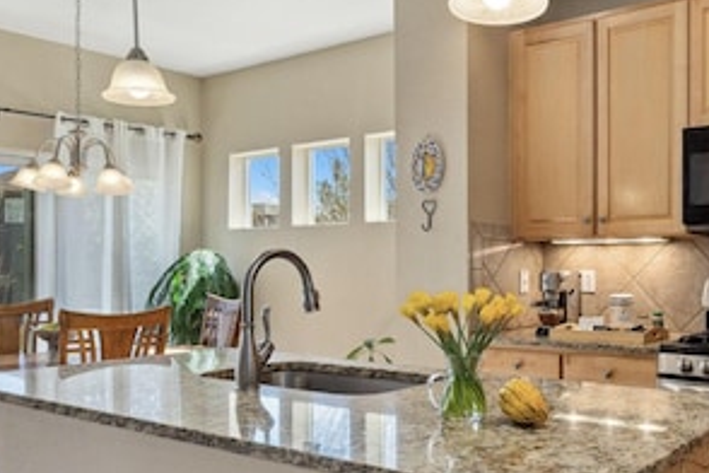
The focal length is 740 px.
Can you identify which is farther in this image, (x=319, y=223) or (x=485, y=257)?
(x=319, y=223)

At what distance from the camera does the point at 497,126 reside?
369 centimetres

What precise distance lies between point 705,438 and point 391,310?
134 inches

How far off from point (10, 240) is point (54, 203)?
35cm

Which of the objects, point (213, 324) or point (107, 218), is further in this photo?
point (107, 218)

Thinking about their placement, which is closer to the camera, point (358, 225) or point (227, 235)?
point (358, 225)

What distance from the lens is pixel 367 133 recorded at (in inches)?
195

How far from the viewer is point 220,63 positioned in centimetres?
582

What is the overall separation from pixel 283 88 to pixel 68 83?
137cm

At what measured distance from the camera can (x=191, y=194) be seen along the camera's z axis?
618 centimetres

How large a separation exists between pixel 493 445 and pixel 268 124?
4642 millimetres

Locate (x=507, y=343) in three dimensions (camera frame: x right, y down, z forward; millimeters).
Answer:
(703, 493, 3318)

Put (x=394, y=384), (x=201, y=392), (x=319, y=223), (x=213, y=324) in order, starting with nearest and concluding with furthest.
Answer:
(x=201, y=392)
(x=394, y=384)
(x=213, y=324)
(x=319, y=223)

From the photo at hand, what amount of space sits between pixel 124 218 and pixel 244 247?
82 cm

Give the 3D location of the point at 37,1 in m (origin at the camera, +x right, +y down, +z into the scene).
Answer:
(-1.69, -1.30, 4.67)

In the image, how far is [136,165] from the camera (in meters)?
5.78

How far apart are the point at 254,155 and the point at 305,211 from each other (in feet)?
2.30

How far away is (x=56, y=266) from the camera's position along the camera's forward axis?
5.53 meters

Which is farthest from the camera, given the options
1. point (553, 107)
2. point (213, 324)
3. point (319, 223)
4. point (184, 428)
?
point (319, 223)

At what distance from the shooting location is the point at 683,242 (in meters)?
3.32

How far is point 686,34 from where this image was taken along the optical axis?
120 inches

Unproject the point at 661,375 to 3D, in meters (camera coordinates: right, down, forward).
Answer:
(1.22, 0.55, 2.75)

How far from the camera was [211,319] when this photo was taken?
14.1 ft
